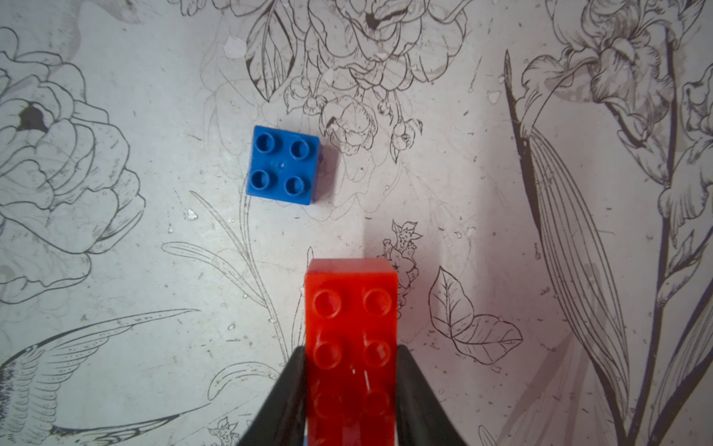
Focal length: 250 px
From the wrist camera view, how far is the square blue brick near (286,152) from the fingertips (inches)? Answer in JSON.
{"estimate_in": 3.5}
